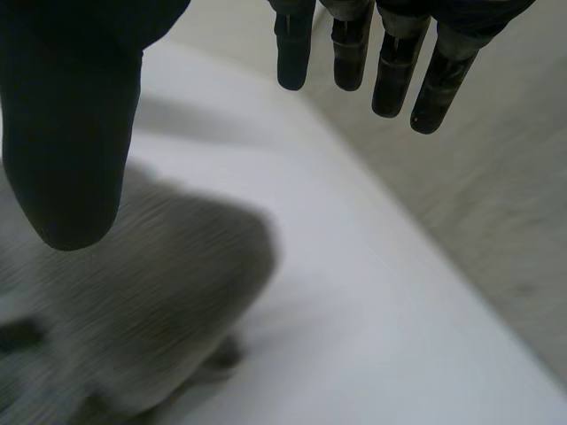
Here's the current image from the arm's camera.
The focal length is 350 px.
Prompt: How far away does pixel (180, 156) sit from the point where this was shot, in cm? Roughly is fine. Leave out the unit.
Response: 44

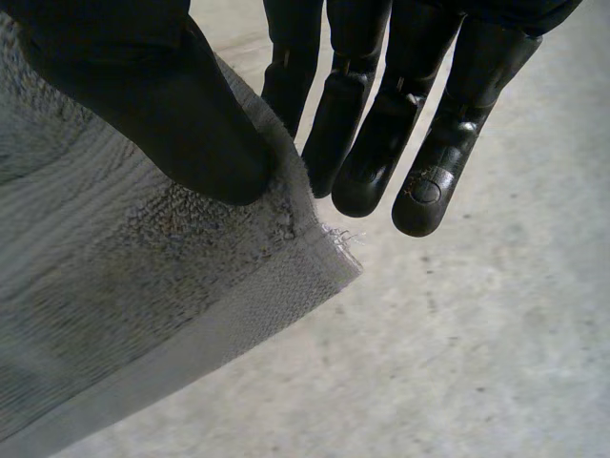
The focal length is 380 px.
Prompt: How far away does pixel (282, 401) sit from the point where this was shot, in cm? Roughly is fine. Leave out the unit.
Response: 51

